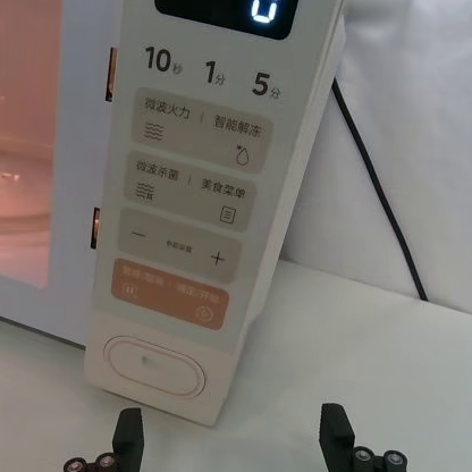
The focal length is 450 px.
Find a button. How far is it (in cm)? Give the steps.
Location: (156, 369)
Edge pixels: (104, 347), (204, 385)
Span in the image = sqrt((204 - 104)^2 + (385 - 347)^2) = 107 px
Real span: about 5.8 cm
Depth = focal length * real span / span in the image = 450 * 5.8 / 107 = 24.4 cm
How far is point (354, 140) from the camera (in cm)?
45.2
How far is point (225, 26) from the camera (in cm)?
16.6
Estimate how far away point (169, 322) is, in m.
0.226
